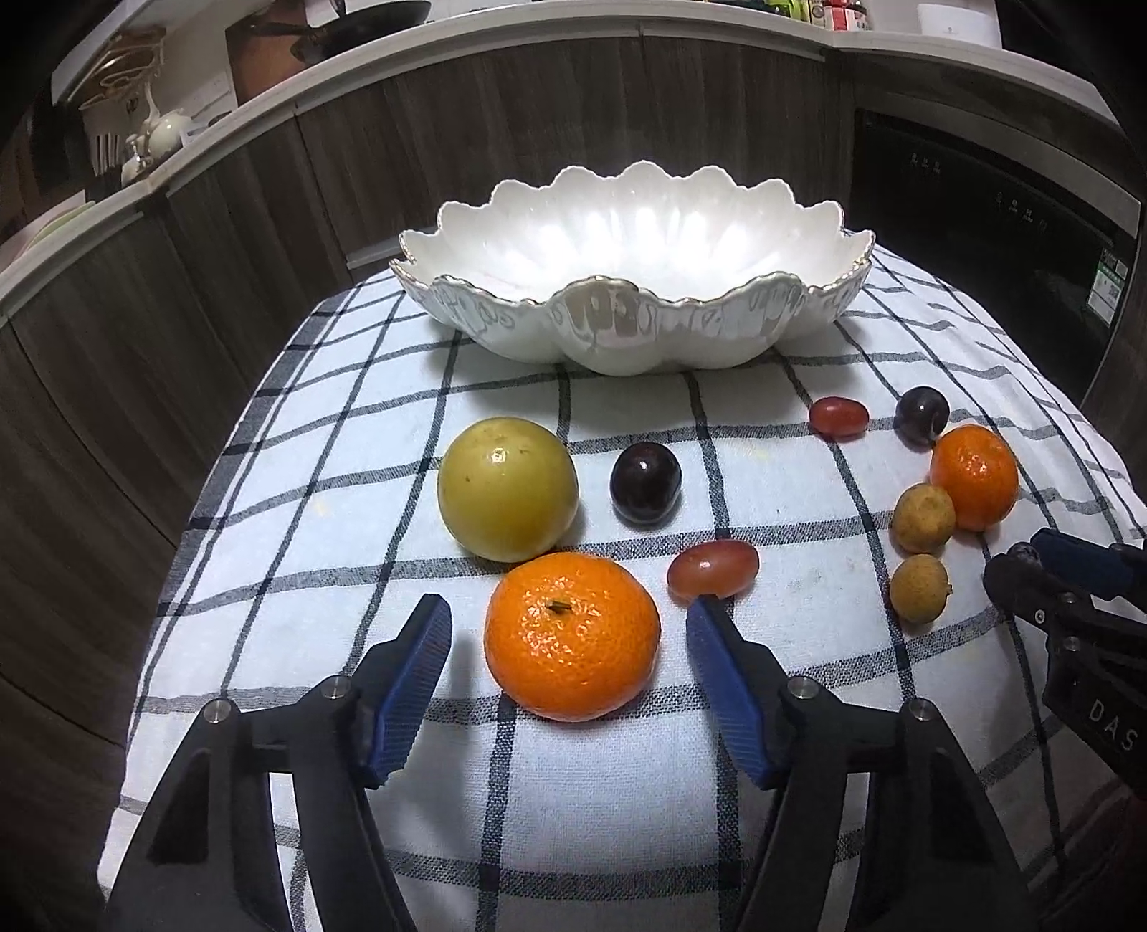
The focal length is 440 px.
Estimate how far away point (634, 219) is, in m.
0.32
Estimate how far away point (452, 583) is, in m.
0.15
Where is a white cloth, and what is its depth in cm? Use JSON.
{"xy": [627, 820], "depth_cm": 9.0}
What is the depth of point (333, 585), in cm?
15.1
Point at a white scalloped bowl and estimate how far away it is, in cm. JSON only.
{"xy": [639, 269], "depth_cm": 28.8}
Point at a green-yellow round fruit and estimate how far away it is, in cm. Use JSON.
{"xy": [507, 480], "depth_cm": 12.8}
